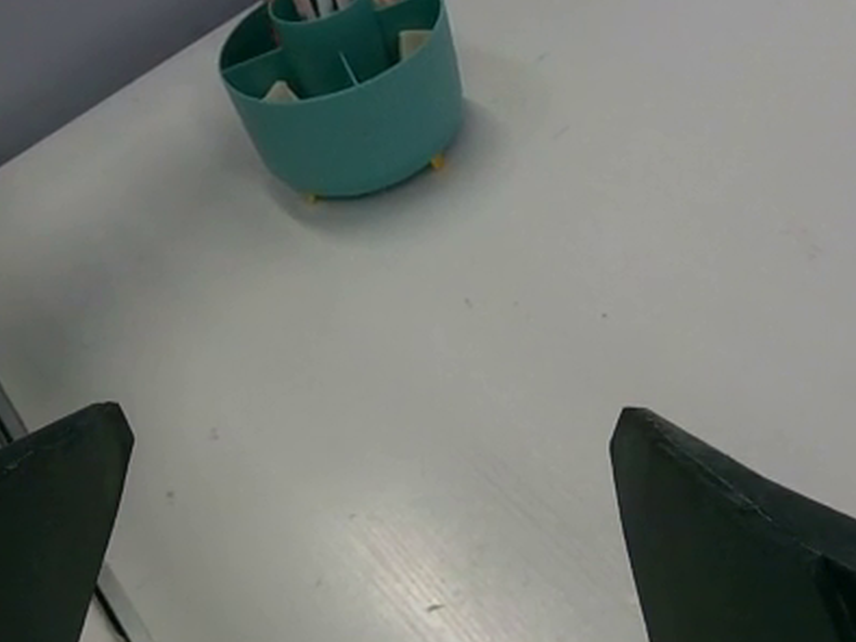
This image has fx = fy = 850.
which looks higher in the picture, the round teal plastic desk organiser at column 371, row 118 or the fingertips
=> The round teal plastic desk organiser at column 371, row 118.
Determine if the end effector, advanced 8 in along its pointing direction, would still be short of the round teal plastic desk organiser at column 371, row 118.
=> Yes.
